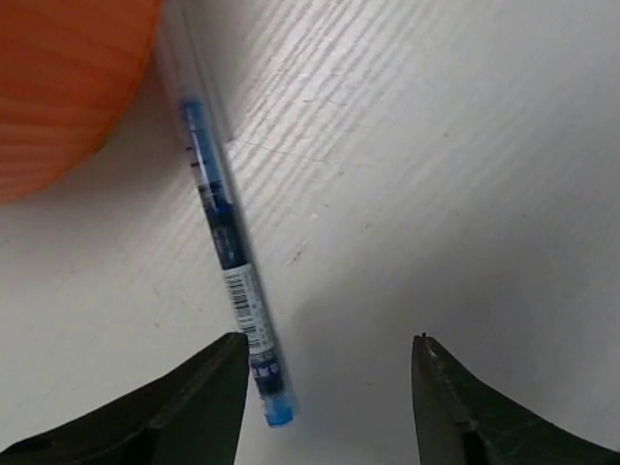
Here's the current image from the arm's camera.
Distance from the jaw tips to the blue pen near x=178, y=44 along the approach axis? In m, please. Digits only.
0.085
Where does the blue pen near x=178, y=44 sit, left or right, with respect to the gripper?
left
